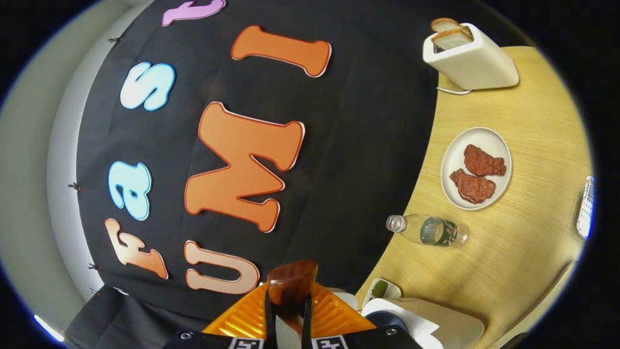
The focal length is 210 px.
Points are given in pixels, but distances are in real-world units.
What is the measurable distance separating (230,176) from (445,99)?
2.371ft

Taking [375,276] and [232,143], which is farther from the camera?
[375,276]

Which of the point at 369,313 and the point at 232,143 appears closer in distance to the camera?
the point at 369,313

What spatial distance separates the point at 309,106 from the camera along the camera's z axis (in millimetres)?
562

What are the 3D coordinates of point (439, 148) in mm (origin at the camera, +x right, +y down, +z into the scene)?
(392, -97, 525)

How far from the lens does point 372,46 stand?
21.53 inches

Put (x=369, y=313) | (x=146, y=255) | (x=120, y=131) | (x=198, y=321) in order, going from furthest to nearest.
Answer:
(x=198, y=321) > (x=146, y=255) > (x=120, y=131) > (x=369, y=313)

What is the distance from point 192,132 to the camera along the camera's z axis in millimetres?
522

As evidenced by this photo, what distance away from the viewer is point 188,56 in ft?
1.53

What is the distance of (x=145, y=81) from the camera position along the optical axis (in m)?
0.45

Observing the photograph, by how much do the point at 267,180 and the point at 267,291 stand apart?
0.50 m

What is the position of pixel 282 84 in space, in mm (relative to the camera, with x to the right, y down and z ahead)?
(-72, -298, 537)

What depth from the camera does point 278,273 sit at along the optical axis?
0.09 meters

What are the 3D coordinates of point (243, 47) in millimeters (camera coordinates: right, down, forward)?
(-186, -450, 492)

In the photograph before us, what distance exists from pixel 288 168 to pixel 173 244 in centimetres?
52.1

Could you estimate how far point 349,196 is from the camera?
0.63 m

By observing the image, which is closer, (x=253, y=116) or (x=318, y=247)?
(x=253, y=116)

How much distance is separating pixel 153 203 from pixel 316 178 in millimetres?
555

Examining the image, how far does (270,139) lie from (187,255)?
0.55m

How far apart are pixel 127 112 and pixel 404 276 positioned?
1.09 metres

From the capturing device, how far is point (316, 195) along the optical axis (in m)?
0.62

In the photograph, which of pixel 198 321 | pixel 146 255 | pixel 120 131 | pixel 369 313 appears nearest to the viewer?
pixel 369 313

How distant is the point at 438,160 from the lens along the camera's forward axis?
1.700ft
